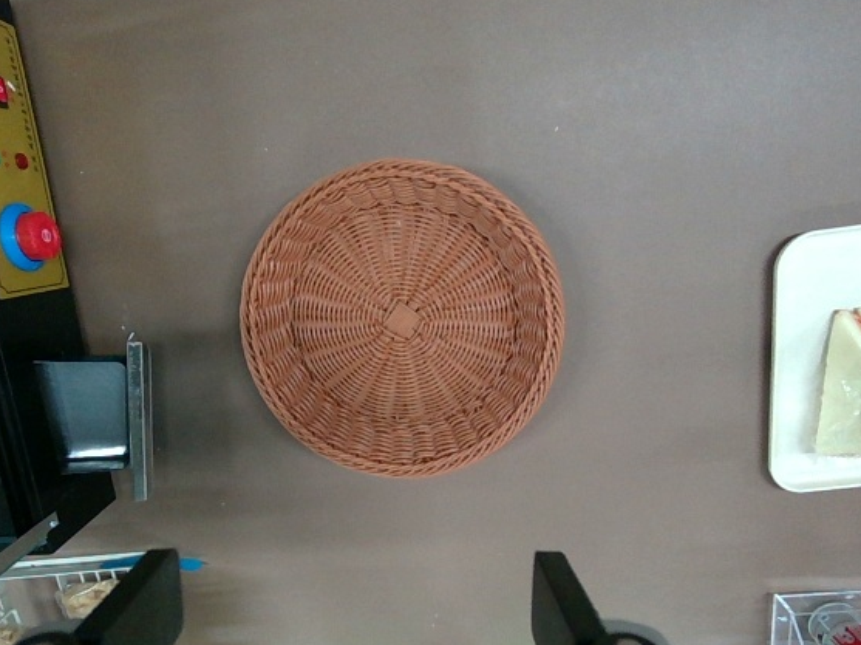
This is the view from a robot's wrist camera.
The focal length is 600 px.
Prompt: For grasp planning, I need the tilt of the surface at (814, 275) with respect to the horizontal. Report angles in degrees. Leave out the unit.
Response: 1

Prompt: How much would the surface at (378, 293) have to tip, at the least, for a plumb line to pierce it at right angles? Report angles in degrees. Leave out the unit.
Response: 1

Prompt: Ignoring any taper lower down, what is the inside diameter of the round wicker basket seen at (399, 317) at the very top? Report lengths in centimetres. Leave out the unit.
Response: 27.3

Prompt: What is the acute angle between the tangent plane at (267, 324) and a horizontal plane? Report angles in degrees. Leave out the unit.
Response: 54

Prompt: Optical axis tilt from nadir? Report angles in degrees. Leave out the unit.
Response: 12

